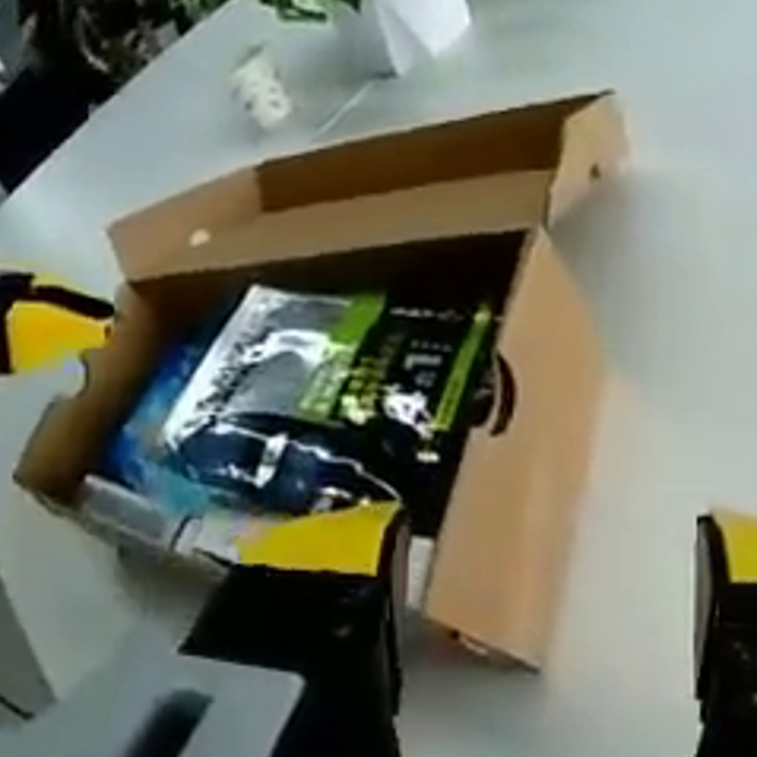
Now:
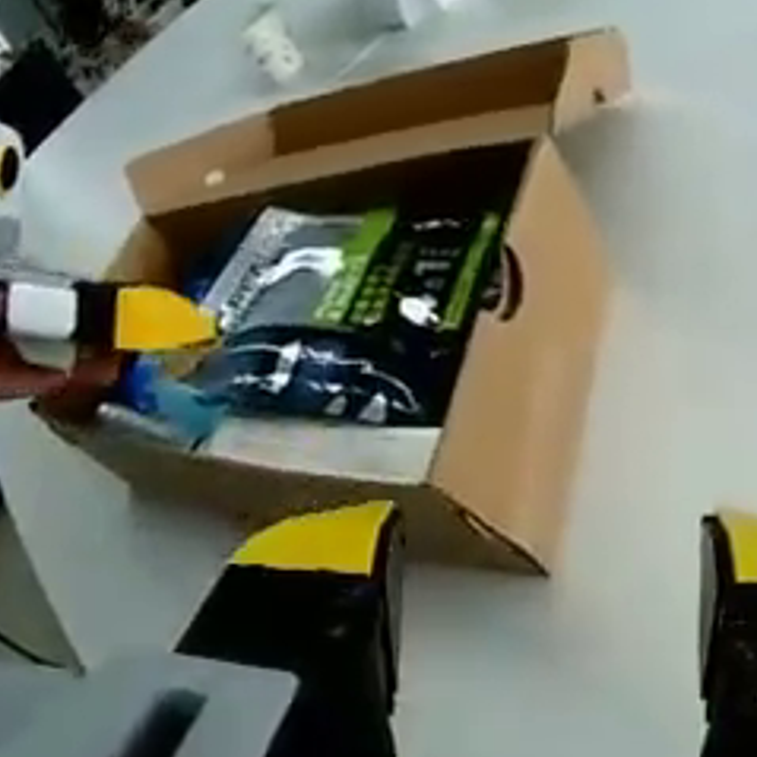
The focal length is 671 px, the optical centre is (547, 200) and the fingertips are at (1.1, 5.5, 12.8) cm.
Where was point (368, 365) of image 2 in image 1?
[356, 466]
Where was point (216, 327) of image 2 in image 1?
[200, 408]
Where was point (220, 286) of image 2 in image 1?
[206, 366]
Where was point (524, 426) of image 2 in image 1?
[517, 543]
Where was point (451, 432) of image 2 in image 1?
[443, 549]
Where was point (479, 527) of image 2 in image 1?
[473, 645]
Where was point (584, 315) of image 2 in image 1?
[578, 409]
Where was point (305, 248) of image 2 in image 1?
[291, 329]
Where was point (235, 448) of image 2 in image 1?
[223, 542]
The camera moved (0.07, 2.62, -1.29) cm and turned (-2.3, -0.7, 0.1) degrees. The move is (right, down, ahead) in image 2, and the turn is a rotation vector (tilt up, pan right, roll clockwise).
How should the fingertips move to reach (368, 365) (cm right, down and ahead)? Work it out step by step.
Same point in image 1: (356, 466)
Lens distortion: too large to triangulate
Estimated depth ≈ 24.6 cm
Right of the camera ≈ -6.9 cm
Down from the camera ≈ 6.3 cm
Offset = (right, down, depth) - fingertips = (-6.9, 6.3, 24.6) - (1.1, 5.5, 12.8) = (-8.0, 0.8, 11.8) cm
Would closing now pinch that exact spot? no
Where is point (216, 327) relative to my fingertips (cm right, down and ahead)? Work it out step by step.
Same point in image 1: (200, 408)
Lens distortion: too large to triangulate
Estimated depth ≈ 27.5 cm
Right of the camera ≈ -15.0 cm
Down from the camera ≈ 5.8 cm
Offset = (right, down, depth) - fingertips = (-15.0, 5.8, 27.5) - (1.1, 5.5, 12.8) = (-16.1, 0.3, 14.7) cm
Would closing now pinch that exact spot? no
